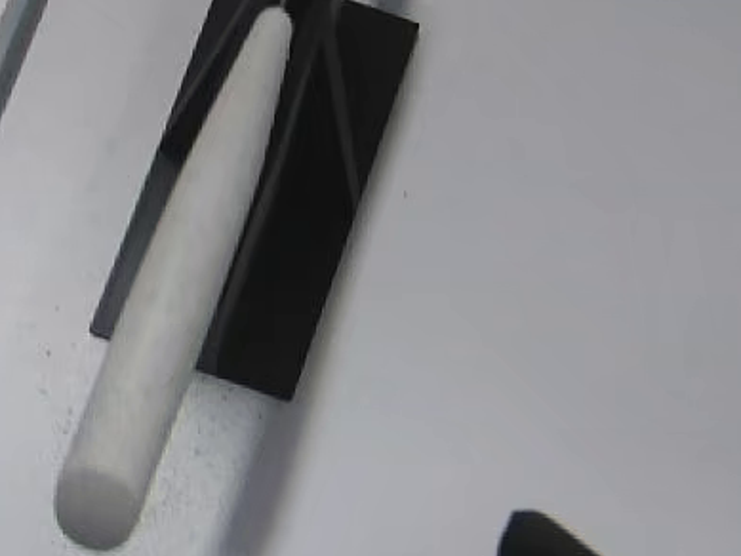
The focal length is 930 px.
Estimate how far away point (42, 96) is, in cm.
35.4
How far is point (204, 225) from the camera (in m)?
0.20
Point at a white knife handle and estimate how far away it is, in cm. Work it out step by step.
Pixel: (145, 376)
Edges: (144, 262), (219, 291)
Size in pixels = sqrt((219 - 144)**2 + (291 - 262)**2) = 80 px
True size ~ 1.7 cm
Distance from the camera = focal length * true size / size in pixels = 930 * 1.7 / 80 = 19.8 cm
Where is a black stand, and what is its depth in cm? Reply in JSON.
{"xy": [298, 252], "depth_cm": 34.6}
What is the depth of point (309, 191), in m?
0.34
